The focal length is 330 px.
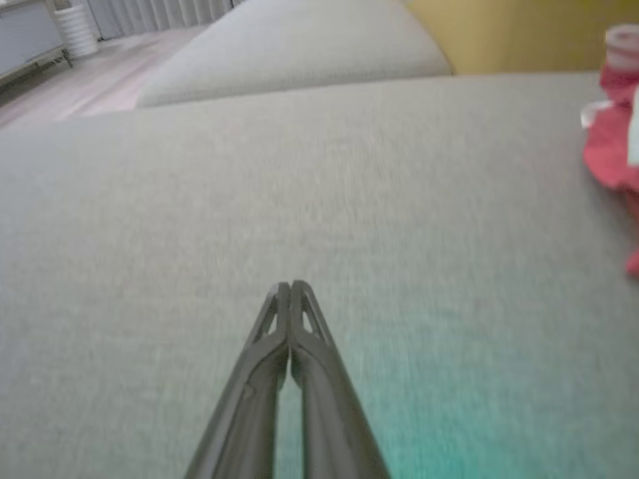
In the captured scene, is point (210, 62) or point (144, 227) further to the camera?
point (210, 62)

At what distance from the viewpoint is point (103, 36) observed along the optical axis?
3.372 m

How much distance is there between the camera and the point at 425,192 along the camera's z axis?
0.189 meters

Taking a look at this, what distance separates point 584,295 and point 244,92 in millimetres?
537

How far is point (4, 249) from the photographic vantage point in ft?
0.605

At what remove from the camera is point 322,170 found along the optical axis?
0.698 ft

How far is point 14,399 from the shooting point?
0.119m

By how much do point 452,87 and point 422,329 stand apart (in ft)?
0.852

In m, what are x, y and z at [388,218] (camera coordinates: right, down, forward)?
(0.035, -0.011, 0.176)

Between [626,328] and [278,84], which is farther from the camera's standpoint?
[278,84]

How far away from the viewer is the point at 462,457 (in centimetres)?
10.1

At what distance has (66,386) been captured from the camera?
0.399 ft

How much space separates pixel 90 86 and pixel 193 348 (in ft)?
8.478

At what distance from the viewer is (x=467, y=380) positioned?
0.117m

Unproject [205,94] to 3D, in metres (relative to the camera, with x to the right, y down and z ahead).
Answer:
(-0.191, -0.242, 0.551)

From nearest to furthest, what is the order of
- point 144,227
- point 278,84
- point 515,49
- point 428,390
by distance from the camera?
1. point 428,390
2. point 144,227
3. point 515,49
4. point 278,84

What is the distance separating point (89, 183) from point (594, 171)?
31.0cm

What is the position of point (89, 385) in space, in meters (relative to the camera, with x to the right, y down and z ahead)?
(-0.095, 0.060, 0.121)

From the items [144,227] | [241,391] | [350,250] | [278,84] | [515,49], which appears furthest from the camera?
[278,84]

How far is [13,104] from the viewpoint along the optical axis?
6.376 ft

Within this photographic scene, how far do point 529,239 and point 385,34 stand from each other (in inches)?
21.95

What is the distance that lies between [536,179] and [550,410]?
12.8 cm

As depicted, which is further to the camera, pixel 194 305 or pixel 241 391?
pixel 194 305
